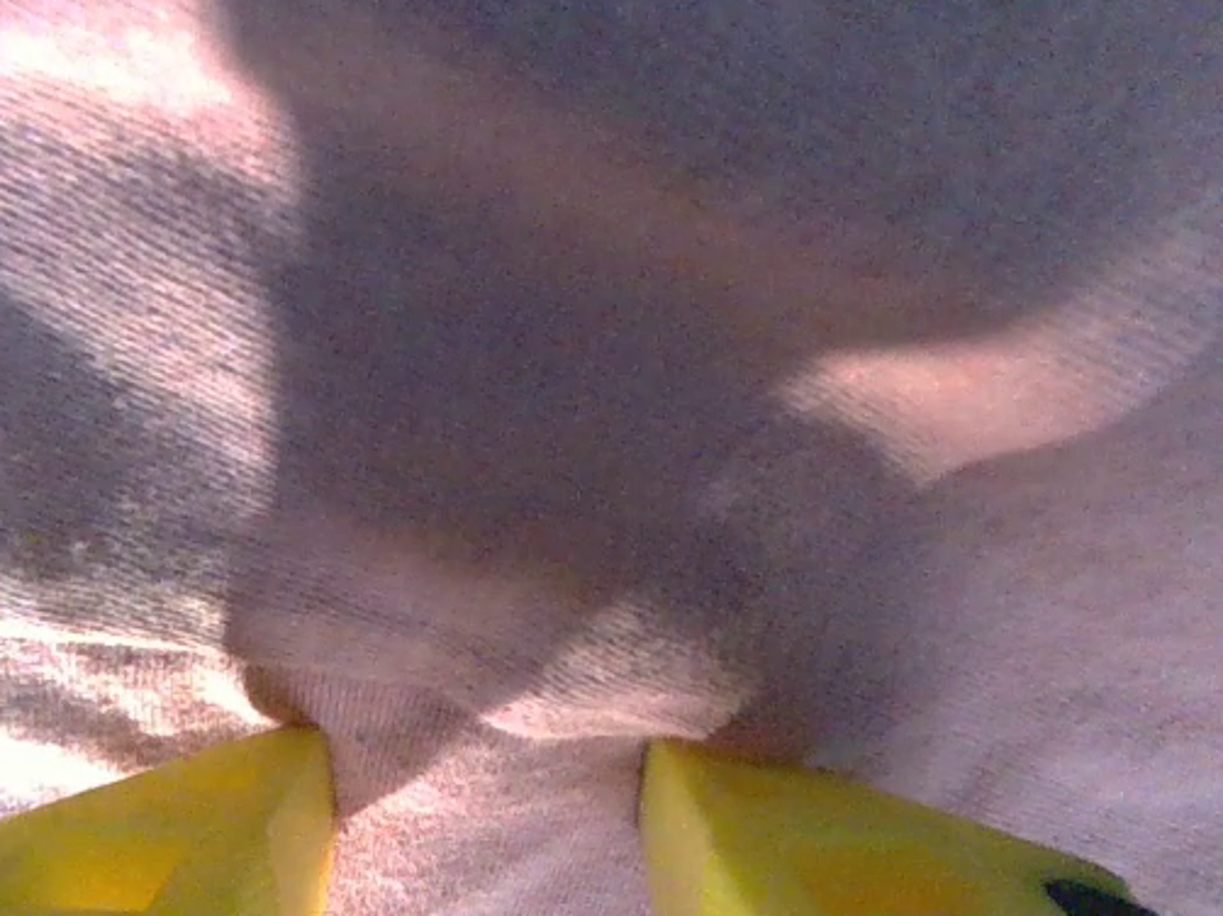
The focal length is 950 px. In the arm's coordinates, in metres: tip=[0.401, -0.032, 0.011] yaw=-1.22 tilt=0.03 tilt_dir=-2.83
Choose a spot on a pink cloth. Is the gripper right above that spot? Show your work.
Pink cloth: at (503, 651)
Going straight down, the gripper lands at: (487, 778)
Gap right in the image ≈ 0.001 m
Gap up in the image ≈ 0.018 m
Image right, in the arm's axes = (cos(yaw), sin(yaw)) = (cos(-1.22), sin(-1.22)) = (0.344, -0.939)
Image up, in the arm's axes = (-sin(yaw), cos(yaw)) = (0.939, 0.344)
Move = gap right × image right + gap up × image up = 0.001 × (0.344, -0.939) + 0.018 × (0.939, 0.344) = (0.017, 0.005) m
New position = tip + move = (0.401, -0.032) + (0.017, 0.005) = (0.418, -0.027) m
Distance to move = √(0.017² + 0.005²) = 0.018 m
Lined up (within 0.02 m)? 0.018 < 0.02, so yes
